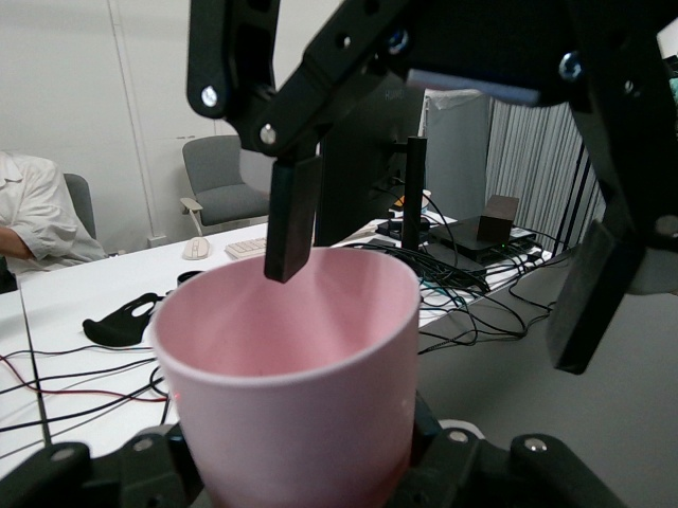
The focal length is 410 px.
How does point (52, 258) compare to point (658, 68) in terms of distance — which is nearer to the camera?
point (658, 68)

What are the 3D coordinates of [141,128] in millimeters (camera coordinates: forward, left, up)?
(1970, 971, 628)

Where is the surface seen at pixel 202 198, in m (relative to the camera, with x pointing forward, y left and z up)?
(2.020, 0.688, 0.296)

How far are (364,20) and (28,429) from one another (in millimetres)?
704

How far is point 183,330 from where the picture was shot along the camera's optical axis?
4.49 inches

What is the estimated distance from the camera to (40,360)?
2.280ft

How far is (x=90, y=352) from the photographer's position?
0.715 m

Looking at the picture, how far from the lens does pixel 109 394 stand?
0.627 metres

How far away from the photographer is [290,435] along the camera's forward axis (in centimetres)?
8.2

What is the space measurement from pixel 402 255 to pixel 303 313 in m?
0.816

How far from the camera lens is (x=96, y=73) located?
5.861 ft

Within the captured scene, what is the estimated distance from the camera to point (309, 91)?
4.32 inches

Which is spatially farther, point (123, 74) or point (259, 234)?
point (123, 74)

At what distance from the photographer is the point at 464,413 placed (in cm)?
60.3

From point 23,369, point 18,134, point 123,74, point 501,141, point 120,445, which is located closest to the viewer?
point 120,445

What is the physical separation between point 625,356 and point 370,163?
59.7 cm

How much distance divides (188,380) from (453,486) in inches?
2.34
